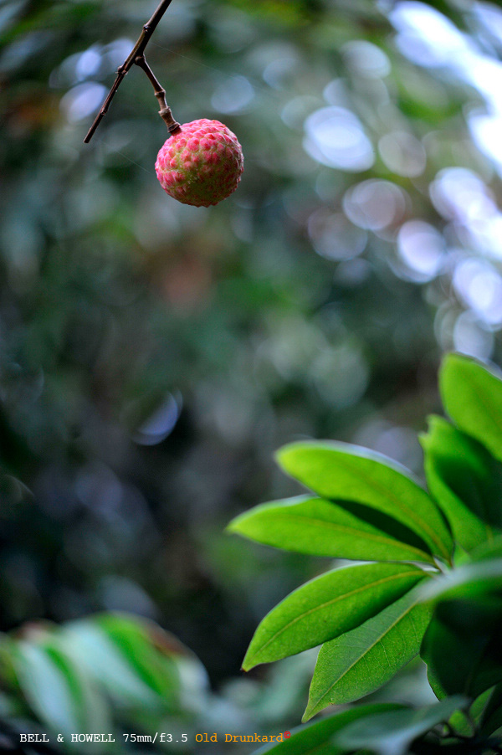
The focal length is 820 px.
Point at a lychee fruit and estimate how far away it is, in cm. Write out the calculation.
Pixel: (200, 163)
Edge pixels: (167, 192), (234, 134)
Apparent size = √((234 - 167)² + (192 - 134)²) = 89 px
Actual size ≈ 3.3 cm
Distance = focal length × actual size / apparent size = 820 × 3.3 / 89 = 30.4 cm
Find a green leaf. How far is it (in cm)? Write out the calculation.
Pixel: (320, 531)
Edge pixels: (237, 517), (429, 556)
Apparent size = √((429 - 237)² + (556 - 517)²) = 196 px
Actual size ≈ 6.7 cm
Distance = focal length × actual size / apparent size = 820 × 6.7 / 196 = 28.0 cm
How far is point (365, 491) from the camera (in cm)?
27.5
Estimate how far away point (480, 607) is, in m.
0.211
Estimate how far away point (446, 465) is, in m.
0.260
